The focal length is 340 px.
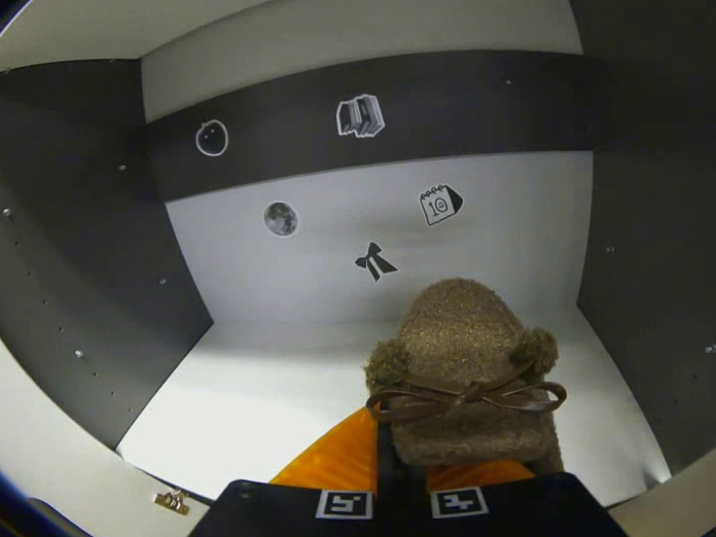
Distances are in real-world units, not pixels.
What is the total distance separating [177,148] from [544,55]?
1.339 ft

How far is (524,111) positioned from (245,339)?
1.408 ft

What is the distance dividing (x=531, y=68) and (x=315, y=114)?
215 mm

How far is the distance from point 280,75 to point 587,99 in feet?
1.003

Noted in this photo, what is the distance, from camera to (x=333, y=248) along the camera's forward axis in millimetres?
355

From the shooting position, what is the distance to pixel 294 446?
0.240 metres

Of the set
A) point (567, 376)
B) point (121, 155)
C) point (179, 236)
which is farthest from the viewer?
point (179, 236)

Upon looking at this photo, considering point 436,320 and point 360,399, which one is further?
point 360,399

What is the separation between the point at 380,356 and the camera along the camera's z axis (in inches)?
5.15

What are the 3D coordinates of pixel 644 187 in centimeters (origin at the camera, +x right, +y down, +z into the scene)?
(21.1, -6.7, 17.1)

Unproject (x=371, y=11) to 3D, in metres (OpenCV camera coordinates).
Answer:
(0.003, -0.275, 0.225)

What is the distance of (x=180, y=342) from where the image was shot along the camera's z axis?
14.82 inches

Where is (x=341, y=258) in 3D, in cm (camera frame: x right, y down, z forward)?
(-1.9, -1.2, 36.0)

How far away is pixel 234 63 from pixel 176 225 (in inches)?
9.14

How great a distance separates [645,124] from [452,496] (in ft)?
0.886

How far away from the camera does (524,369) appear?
0.371ft

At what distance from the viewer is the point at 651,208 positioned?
0.167 m

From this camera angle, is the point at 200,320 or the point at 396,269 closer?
the point at 396,269

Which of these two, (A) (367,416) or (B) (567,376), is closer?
(A) (367,416)

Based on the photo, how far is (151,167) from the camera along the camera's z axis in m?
0.337

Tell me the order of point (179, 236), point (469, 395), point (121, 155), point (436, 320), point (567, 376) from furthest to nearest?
point (179, 236), point (121, 155), point (567, 376), point (436, 320), point (469, 395)

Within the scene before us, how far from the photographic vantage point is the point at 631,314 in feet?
0.685

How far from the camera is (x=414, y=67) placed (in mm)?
249
